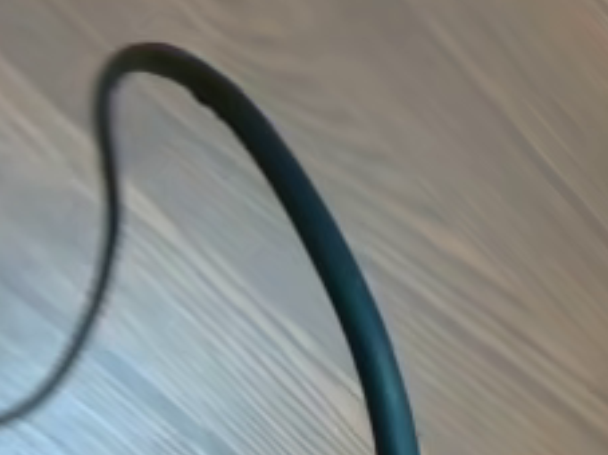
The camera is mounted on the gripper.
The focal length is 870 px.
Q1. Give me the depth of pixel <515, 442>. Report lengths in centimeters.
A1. 53.4 centimeters

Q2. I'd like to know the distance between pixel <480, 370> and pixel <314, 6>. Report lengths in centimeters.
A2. 24.2 centimeters

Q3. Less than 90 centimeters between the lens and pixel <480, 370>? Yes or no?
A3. yes

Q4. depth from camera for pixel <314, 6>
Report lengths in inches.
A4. 20.3 inches

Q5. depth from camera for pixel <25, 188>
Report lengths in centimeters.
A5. 42.8 centimeters

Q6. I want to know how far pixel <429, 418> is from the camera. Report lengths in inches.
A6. 20.0 inches

